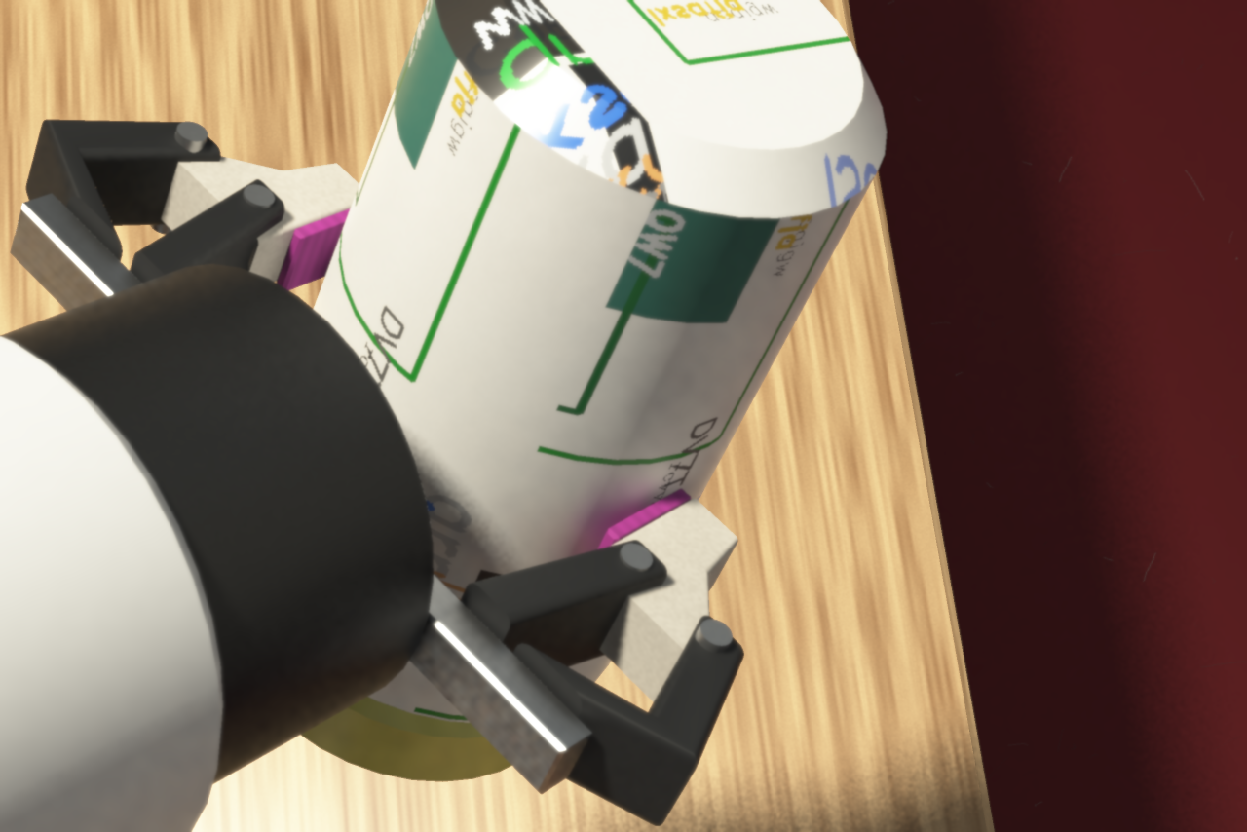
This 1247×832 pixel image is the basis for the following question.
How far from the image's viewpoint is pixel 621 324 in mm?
313

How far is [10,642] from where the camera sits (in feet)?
0.835

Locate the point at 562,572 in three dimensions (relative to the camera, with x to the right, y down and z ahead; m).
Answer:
(-0.008, 0.020, 0.319)

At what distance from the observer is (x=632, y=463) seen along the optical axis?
33.3cm

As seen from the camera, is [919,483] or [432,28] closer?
[432,28]

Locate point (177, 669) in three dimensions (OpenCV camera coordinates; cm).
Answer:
(-4.9, 2.8, 27.0)

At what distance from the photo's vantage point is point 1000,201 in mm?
1349

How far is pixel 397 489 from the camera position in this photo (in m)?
0.300

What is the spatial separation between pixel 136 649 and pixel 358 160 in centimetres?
38.8

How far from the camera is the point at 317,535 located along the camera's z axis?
0.290 m

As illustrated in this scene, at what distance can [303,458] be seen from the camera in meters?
0.291

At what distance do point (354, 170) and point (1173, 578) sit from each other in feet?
2.376

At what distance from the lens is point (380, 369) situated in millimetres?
332

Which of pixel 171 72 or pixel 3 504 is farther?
pixel 171 72

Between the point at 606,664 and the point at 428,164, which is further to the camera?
the point at 606,664

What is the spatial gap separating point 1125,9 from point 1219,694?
40.5 centimetres

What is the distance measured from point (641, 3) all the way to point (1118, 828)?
95.3 cm

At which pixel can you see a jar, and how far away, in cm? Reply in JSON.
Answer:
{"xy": [583, 278], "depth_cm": 30.9}
